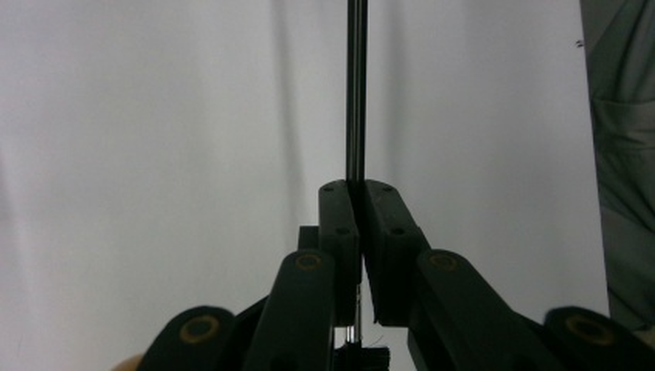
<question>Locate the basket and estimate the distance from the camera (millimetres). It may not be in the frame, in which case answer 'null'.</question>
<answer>null</answer>
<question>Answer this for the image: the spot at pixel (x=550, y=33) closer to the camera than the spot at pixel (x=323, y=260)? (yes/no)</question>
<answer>No</answer>
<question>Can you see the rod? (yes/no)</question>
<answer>Yes</answer>
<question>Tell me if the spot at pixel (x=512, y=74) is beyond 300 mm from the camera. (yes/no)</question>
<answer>No</answer>
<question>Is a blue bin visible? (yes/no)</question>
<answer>No</answer>
